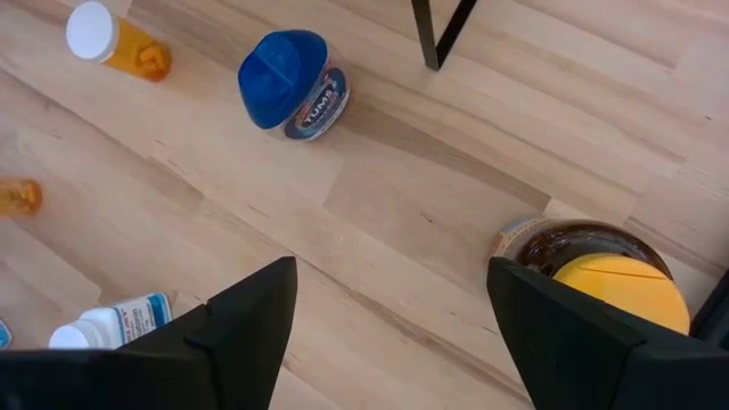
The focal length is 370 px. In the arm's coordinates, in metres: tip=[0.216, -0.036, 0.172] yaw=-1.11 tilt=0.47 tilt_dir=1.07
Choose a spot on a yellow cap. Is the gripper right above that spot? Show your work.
Yellow cap: pixel (619, 279)
Where the gripper would land: (442, 234)
Error right in the picture ≈ 0.077 m
Error up in the picture ≈ -0.009 m
Picture right, in the arm's axes = (cos(yaw), sin(yaw)) = (cos(-1.11), sin(-1.11)) = (0.445, -0.896)
Picture up, in the arm's axes = (-sin(yaw), cos(yaw)) = (0.896, 0.445)
Move = error right × picture right + error up × picture up = 0.077 × (0.445, -0.896) + (-0.009) × (0.896, 0.445) = (0.026, -0.073) m
New position = tip + move = (0.216, -0.036) + (0.026, -0.073) = (0.242, -0.109) m
Distance to move = √(0.026² + (-0.073)²) = 0.077 m
Lined up (within 0.02 m)? 0.077 ≥ 0.02, so no
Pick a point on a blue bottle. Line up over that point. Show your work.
Blue bottle: pixel (292, 78)
Where the gripper would land: (442, 234)
Error right in the picture ≈ -0.083 m
Error up in the picture ≈ 0.099 m
Picture right, in the arm's axes = (cos(yaw), sin(yaw)) = (cos(-1.11), sin(-1.11)) = (0.445, -0.896)
Picture up, in the arm's axes = (-sin(yaw), cos(yaw)) = (0.896, 0.445)
Move = error right × picture right + error up × picture up = -0.083 × (0.445, -0.896) + 0.099 × (0.896, 0.445) = (0.052, 0.118) m
New position = tip + move = (0.216, -0.036) + (0.052, 0.118) = (0.268, 0.082) m
Distance to move = √(0.052² + 0.118²) = 0.129 m
Lined up already (within 0.02 m)? 0.129 ≥ 0.02, so no
